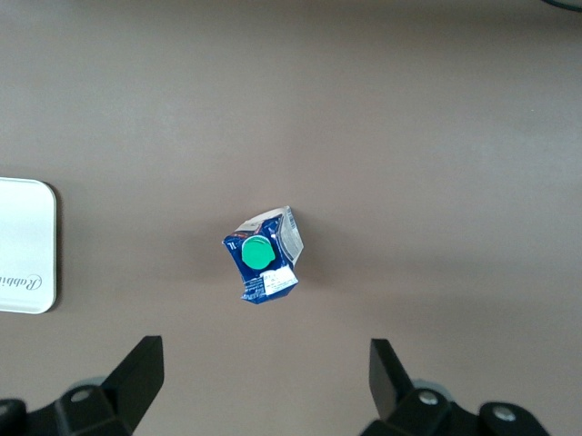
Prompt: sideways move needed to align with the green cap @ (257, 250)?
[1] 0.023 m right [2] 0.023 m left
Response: 2

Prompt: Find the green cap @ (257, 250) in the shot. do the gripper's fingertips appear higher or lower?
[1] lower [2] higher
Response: 1

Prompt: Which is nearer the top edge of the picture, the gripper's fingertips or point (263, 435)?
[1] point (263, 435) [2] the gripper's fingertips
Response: 2

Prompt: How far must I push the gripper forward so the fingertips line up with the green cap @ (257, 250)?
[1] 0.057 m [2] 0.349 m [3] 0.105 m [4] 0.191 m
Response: 4

